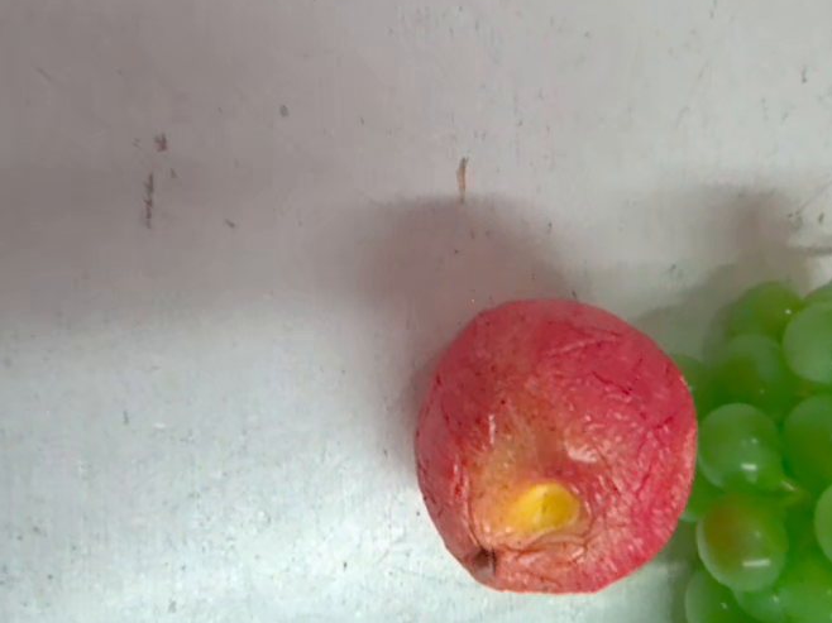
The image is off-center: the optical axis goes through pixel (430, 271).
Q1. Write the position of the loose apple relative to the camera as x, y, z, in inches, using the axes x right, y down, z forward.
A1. (0.8, 1.2, 6.1)

